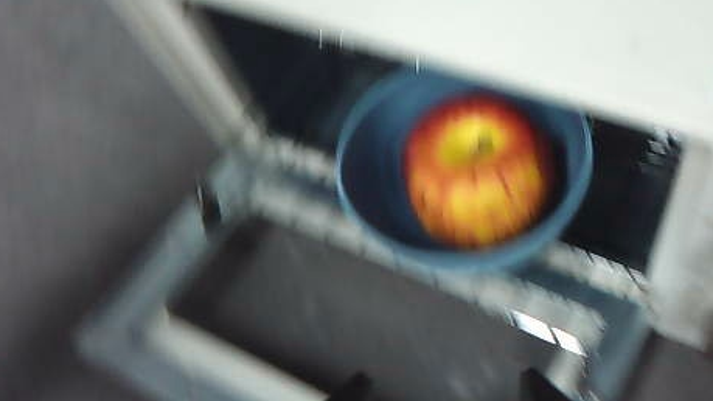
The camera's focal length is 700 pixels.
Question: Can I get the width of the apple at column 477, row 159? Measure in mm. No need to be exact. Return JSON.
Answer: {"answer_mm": 67}

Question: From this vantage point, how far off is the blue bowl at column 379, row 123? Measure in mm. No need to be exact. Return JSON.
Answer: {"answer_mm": 344}

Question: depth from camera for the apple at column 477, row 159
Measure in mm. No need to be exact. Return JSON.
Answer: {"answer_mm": 312}

